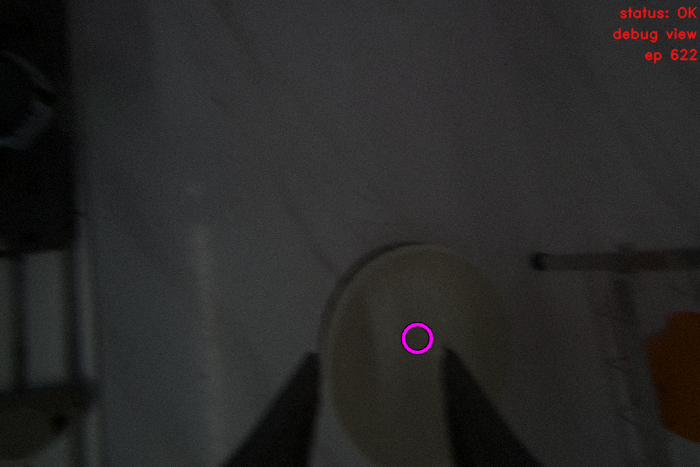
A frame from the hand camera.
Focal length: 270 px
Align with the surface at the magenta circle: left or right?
Right

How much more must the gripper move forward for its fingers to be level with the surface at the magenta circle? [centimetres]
8.9 centimetres

